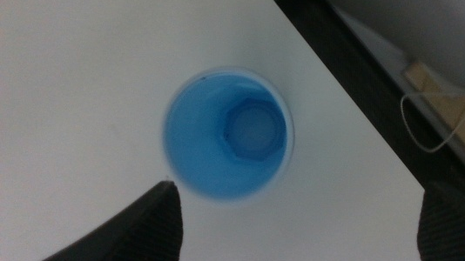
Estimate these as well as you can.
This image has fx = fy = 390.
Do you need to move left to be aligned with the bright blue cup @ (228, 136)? yes
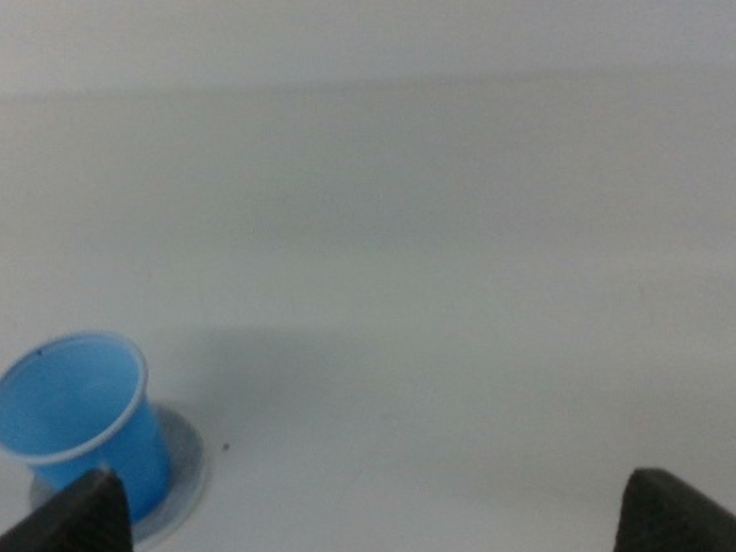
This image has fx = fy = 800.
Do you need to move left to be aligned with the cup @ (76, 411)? yes
